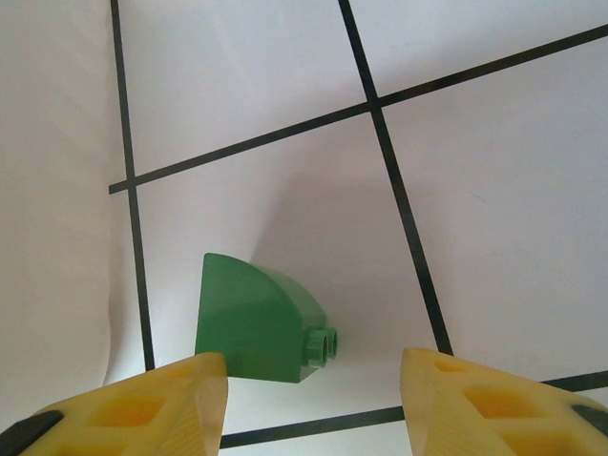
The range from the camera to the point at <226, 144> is 14.4 cm.
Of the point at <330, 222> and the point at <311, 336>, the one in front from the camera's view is the point at <311, 336>.
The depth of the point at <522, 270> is 11.1 cm.
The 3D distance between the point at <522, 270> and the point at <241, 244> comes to 9.1 cm.
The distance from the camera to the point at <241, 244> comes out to 13.4 cm.
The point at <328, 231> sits 12.7 cm from the camera.
